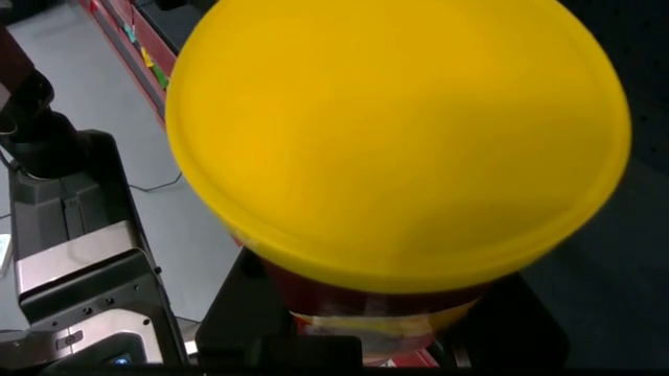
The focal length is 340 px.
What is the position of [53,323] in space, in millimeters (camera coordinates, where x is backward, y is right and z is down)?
(-419, -338, 166)

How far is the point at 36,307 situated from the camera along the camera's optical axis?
42.0 centimetres

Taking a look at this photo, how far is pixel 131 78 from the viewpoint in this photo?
1.726m

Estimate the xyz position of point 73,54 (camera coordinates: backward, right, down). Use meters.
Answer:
(-1.888, -1.416, -0.729)

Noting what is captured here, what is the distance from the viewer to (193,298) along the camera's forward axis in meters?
1.175

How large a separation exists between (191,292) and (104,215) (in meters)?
0.784

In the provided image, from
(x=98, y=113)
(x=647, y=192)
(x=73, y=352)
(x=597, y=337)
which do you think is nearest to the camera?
(x=597, y=337)

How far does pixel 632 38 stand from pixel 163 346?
567 mm

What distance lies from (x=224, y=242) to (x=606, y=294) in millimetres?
1166

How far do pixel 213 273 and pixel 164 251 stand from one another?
0.226 metres

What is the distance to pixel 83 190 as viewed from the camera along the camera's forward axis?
1.663ft

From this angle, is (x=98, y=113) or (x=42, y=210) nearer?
(x=42, y=210)

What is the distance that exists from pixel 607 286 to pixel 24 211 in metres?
0.672

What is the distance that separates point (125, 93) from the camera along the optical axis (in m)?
1.679

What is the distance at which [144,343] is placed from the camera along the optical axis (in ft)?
1.330

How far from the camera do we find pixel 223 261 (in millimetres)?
1217

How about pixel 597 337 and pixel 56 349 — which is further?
pixel 56 349

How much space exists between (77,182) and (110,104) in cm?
138.6

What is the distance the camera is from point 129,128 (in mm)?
1568

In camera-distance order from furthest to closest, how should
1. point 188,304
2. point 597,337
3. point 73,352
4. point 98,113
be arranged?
point 98,113
point 188,304
point 73,352
point 597,337

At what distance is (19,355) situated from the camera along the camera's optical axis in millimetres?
378

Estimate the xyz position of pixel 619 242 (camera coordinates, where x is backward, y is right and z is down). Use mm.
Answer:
(-280, 236, 46)

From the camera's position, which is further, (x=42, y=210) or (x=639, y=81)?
(x=42, y=210)
